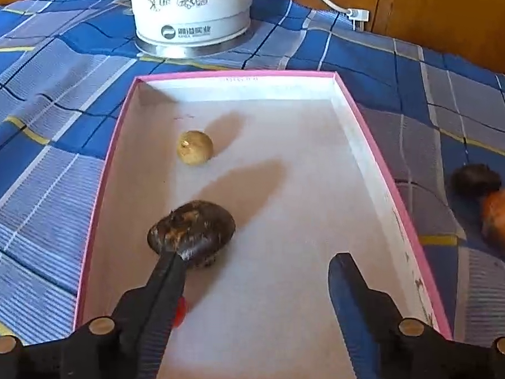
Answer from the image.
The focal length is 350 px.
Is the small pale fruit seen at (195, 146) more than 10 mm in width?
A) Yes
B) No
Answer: A) Yes
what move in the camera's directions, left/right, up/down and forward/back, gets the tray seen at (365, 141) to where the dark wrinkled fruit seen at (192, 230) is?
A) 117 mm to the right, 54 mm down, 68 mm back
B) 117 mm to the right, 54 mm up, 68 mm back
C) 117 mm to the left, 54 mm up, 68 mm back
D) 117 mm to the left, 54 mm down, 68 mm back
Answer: D) 117 mm to the left, 54 mm down, 68 mm back
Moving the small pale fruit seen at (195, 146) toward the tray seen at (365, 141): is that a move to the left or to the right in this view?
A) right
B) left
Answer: A) right
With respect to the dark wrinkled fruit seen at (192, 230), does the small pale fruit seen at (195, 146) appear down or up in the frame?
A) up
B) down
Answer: A) up
